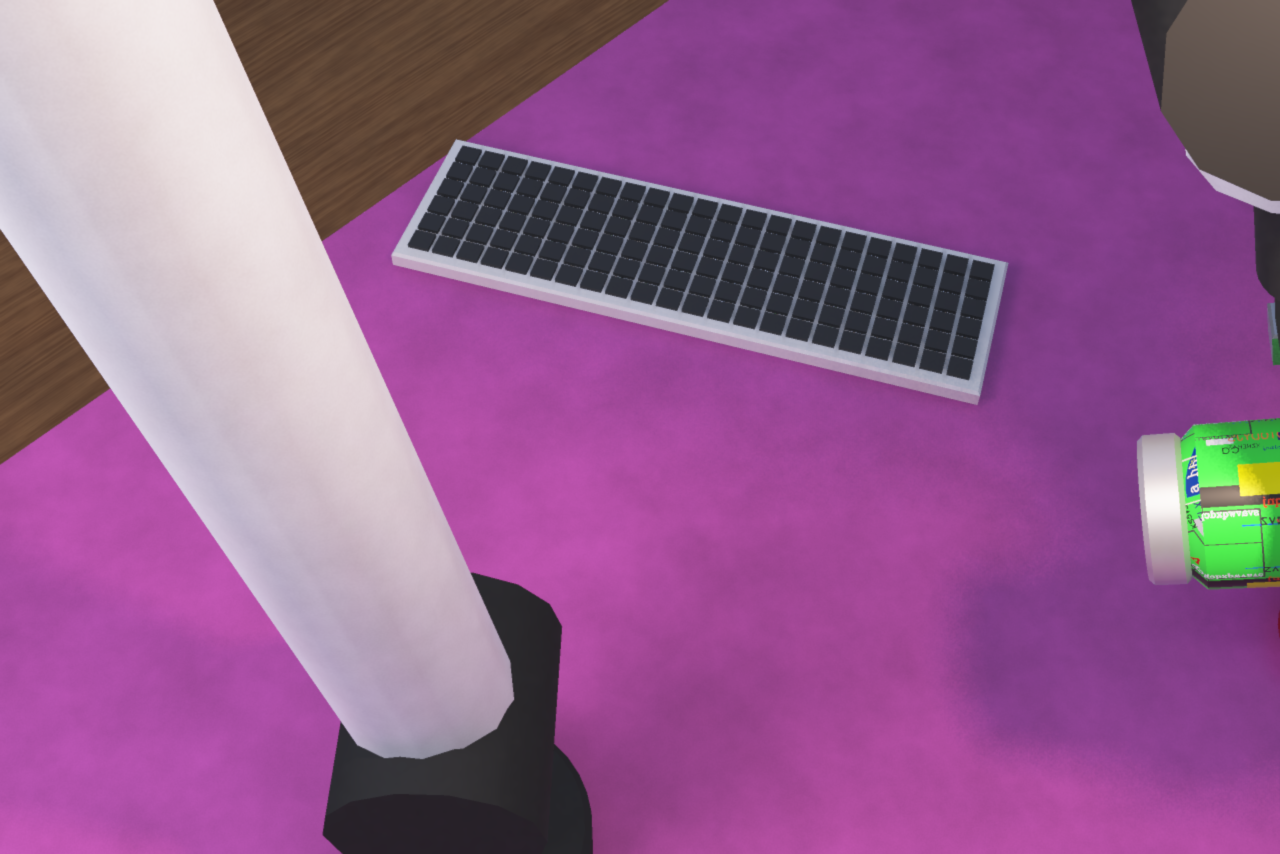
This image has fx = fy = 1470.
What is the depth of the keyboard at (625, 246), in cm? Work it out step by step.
Actual size ~ 43.2 cm
Edge pixels: (422, 199), (992, 333)
Apparent size = sqrt((992 - 422)**2 + (333 - 199)**2) = 586 px
Distance from the camera = focal length * actual size / apparent size = 1470 * 43.2 / 586 = 108.4 cm
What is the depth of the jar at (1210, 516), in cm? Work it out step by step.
Actual size ~ 5.8 cm
Edge pixels: (1207, 424), (1214, 588)
Apparent size = sqrt((1214 - 1207)**2 + (588 - 424)**2) = 164 px
Distance from the camera = focal length * actual size / apparent size = 1470 * 5.8 / 164 = 52.0 cm
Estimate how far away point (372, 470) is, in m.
0.496
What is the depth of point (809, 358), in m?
1.028
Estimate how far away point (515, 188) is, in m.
1.118
